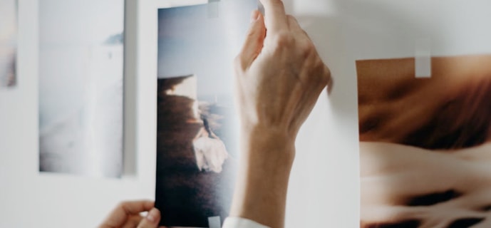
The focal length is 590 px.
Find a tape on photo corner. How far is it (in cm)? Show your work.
Pixel: (422, 58)
Opposite edges: (422, 78), (423, 38)
Apparent size = sqrt((423 - 422)^2 + (78 - 38)^2) = 40 px
True size ≈ 4.1 cm
Distance from the camera = focal length * true size / apparent size = 590 * 4.1 / 40 = 60.5 cm
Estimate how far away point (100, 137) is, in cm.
76.8
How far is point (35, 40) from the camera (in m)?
0.825
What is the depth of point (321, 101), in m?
0.659
